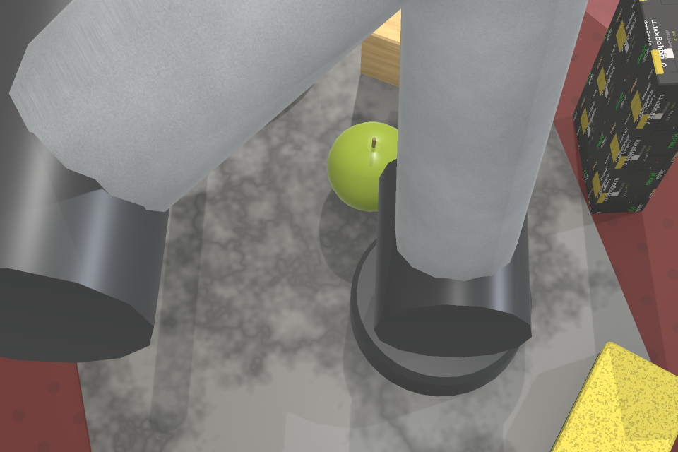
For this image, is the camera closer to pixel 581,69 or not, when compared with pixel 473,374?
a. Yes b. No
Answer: b
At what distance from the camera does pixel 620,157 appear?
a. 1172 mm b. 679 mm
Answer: b
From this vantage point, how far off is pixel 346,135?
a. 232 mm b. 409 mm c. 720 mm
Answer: c
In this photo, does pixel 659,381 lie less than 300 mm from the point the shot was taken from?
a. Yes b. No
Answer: b
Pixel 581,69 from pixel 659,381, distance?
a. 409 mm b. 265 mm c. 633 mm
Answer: b
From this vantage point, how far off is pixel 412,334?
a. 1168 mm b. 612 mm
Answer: b
